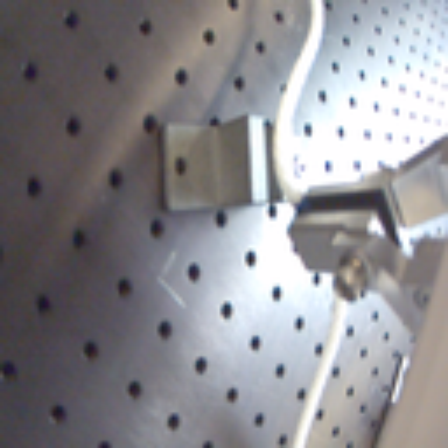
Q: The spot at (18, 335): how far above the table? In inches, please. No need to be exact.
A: about 0 inches
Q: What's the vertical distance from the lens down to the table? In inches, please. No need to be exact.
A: about 6 inches
